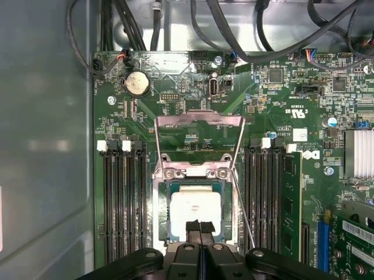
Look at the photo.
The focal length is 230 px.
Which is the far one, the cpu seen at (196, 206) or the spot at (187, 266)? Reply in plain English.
Depth comparison of the cpu seen at (196, 206) and the spot at (187, 266): the farther is the cpu seen at (196, 206).
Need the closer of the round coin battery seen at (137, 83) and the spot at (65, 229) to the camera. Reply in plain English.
Between the round coin battery seen at (137, 83) and the spot at (65, 229), the lens is nearest to the spot at (65, 229).
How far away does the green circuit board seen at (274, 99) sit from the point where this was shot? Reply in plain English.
The green circuit board seen at (274, 99) appears at a camera distance of 20.8 cm.
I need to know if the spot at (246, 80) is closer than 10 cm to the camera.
No.
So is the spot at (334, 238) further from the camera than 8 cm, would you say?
Yes.
